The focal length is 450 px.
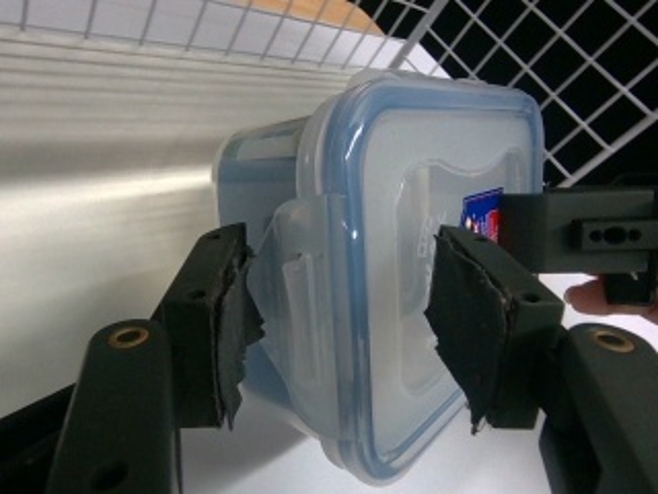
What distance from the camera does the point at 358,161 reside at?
0.085m

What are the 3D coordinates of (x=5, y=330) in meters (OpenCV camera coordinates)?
(-0.085, 0.022, 0.111)

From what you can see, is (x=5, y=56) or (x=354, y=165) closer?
(x=354, y=165)

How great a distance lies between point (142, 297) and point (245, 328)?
6.2 cm

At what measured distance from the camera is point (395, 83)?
94 mm

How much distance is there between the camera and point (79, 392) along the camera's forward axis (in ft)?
0.179

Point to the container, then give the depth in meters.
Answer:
(399, 186), 0.097 meters

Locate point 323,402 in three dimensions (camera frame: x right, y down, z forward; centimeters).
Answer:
(-0.1, 3.2, 9.2)

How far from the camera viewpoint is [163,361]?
0.061 metres

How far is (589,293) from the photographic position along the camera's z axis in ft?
0.613

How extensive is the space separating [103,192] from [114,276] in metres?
0.034

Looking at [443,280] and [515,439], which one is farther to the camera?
[515,439]

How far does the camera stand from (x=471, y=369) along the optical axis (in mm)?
85

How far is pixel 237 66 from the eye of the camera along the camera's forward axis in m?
0.247

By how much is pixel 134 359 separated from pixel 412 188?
0.067m

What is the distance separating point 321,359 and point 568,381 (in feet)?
0.141

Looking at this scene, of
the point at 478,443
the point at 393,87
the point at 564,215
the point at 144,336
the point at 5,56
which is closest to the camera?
the point at 144,336

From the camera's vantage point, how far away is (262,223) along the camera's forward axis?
111 mm
